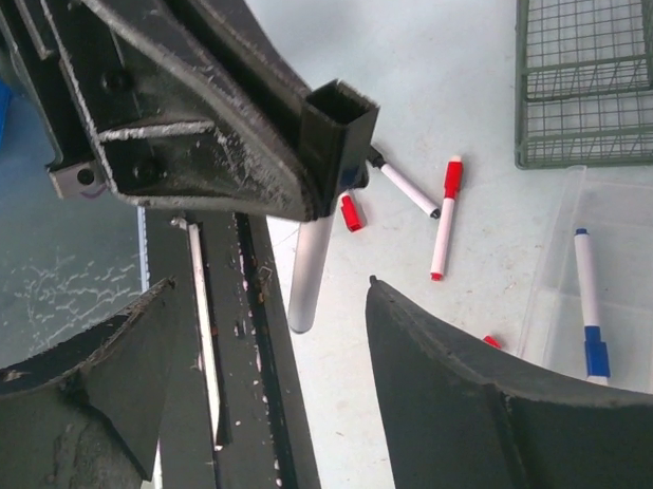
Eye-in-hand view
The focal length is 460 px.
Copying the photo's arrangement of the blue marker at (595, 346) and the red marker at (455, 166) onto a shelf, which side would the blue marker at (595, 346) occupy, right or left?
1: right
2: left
1
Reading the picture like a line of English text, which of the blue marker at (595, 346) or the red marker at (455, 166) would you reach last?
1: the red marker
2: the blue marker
2
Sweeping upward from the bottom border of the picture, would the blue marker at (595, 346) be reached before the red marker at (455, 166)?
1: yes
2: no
1
